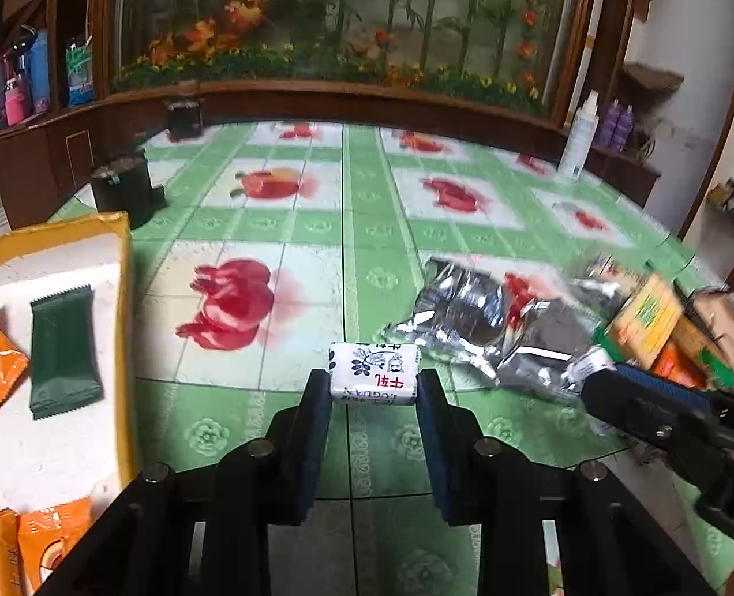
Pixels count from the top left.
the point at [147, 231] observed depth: 0.269m
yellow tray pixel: [122, 302]
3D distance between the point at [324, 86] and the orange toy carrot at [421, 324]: orange toy carrot not visible
